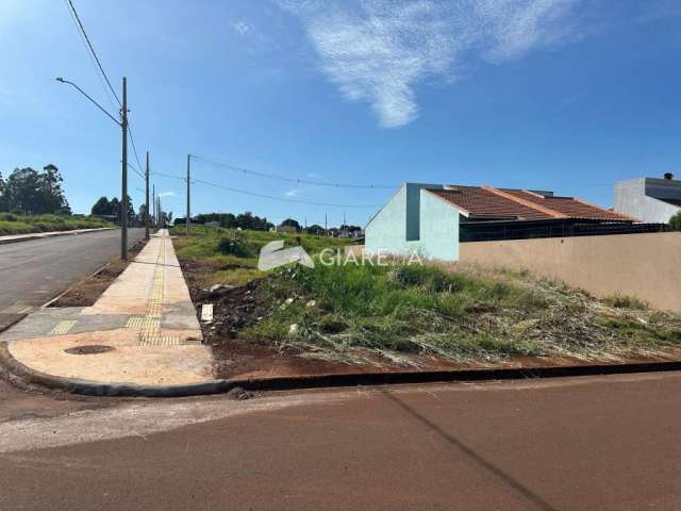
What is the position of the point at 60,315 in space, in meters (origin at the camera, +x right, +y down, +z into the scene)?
(-5.33, 1.14, 9.04)

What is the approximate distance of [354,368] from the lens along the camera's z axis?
6141mm

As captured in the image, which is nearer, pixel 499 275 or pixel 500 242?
pixel 499 275

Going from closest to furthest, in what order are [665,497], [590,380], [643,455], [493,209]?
1. [665,497]
2. [643,455]
3. [590,380]
4. [493,209]

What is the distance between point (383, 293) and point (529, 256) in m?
7.31

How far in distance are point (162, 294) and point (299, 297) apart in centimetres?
460

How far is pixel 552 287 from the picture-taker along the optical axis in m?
12.0

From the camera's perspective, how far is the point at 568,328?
8.67 meters

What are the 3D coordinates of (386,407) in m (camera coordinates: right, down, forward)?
(0.49, 1.60, 5.01)

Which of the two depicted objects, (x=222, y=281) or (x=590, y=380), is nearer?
(x=590, y=380)

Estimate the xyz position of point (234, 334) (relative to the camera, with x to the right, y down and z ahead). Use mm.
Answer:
(-1731, 1296, 7766)

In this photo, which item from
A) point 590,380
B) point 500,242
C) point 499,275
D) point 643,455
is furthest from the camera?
point 500,242

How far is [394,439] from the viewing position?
4.10 metres

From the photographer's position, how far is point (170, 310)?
32.9 ft

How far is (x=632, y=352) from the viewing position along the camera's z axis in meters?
7.80

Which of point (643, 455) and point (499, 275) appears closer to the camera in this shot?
point (643, 455)

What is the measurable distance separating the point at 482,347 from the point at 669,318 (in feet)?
16.1

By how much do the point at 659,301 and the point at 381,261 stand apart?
24.9 feet

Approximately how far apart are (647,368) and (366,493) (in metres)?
6.08

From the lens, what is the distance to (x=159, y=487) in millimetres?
3143

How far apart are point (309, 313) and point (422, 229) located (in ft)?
60.9

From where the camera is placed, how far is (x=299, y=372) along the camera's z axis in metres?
5.92

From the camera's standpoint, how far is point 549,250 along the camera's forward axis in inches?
546
